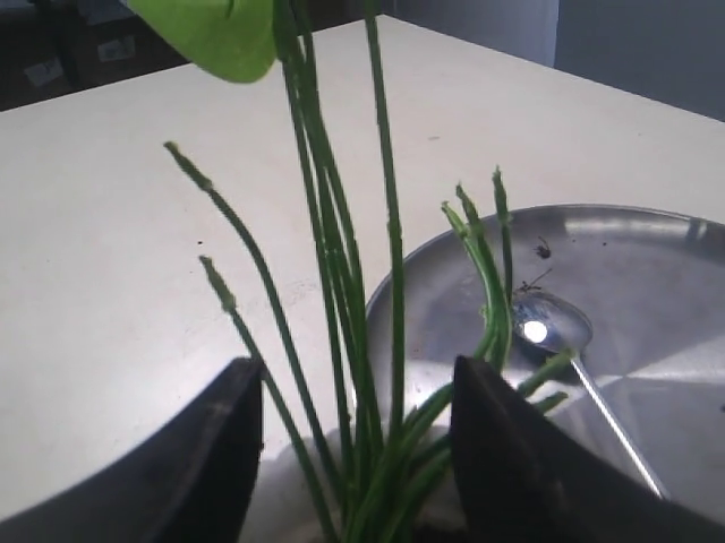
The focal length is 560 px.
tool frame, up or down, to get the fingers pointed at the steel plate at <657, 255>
In the gripper's frame, the vertical direction toward the steel plate at <657, 255> is down.
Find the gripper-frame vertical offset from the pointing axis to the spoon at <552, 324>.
The TCP, moving up or down in the gripper frame to center on the spoon at <552, 324>, needs to go 7 centimeters down.
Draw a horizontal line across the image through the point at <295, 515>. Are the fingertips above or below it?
In the image, the fingertips are above the point at <295, 515>.
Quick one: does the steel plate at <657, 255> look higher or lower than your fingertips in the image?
The steel plate at <657, 255> is higher in the image.
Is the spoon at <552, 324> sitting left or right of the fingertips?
To reach the spoon at <552, 324>, the hand has to go right.
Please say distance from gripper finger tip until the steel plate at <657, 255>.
The distance separating the steel plate at <657, 255> from the fingertips is 28 centimeters.
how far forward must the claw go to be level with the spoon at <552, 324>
In the gripper's forward direction, the gap from the tips to the spoon at <552, 324> measures 16 centimeters.
